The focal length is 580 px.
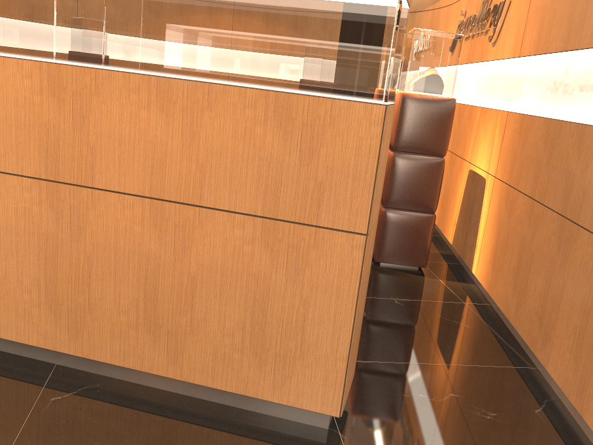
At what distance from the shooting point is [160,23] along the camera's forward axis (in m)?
2.34

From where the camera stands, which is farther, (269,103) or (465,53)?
(465,53)

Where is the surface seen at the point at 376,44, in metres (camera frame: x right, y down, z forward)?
(0.30, -0.66, 2.16)

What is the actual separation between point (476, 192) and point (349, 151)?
3065mm

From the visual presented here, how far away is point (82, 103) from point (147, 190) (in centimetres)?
46

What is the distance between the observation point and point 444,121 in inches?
186

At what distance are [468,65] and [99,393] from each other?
4.83m

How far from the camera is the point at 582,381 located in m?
2.80

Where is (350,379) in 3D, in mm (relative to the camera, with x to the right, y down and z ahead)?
(254, 738, 2712)

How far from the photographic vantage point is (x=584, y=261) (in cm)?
292

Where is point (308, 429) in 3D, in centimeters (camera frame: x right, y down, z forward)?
(5, 93, 259)

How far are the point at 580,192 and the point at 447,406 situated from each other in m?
1.33

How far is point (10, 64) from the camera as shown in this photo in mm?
2532

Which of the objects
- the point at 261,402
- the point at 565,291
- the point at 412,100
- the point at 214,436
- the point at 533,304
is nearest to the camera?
the point at 214,436

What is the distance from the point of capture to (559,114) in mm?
3469

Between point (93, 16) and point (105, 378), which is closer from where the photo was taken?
point (93, 16)

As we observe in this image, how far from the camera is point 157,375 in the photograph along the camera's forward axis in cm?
276

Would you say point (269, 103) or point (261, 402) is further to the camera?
point (261, 402)

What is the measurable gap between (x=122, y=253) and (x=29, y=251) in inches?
19.0

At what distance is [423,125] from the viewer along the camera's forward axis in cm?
475

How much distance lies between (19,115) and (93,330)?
1.02 m

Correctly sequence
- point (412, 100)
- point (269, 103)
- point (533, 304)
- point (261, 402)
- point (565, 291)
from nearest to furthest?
point (269, 103) → point (261, 402) → point (565, 291) → point (533, 304) → point (412, 100)

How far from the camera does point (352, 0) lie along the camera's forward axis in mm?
2150
